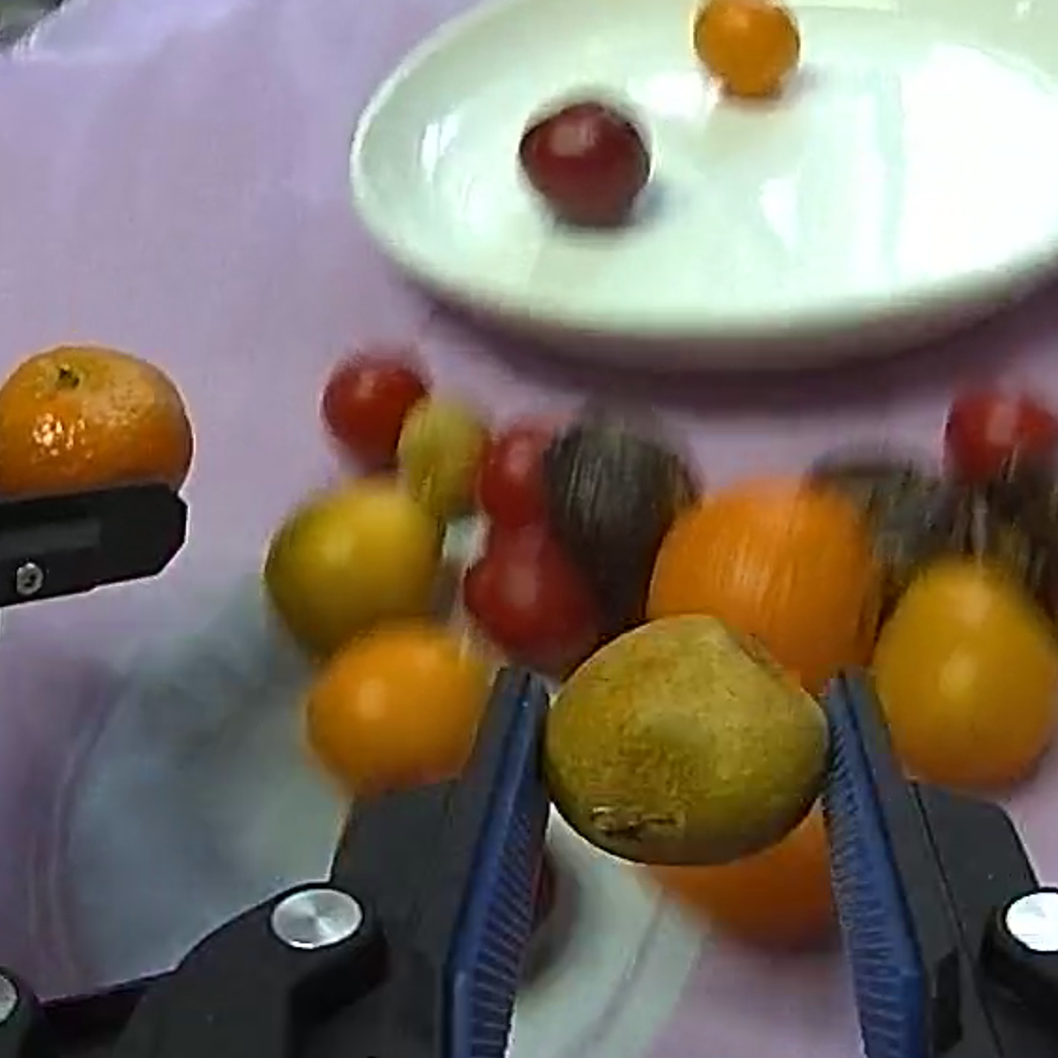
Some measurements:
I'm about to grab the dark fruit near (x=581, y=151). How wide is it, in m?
0.036 m
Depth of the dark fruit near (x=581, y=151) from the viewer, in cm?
33.4 cm
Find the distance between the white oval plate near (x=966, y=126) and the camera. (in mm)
370 mm
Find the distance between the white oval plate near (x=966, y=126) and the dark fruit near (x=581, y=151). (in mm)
130 mm
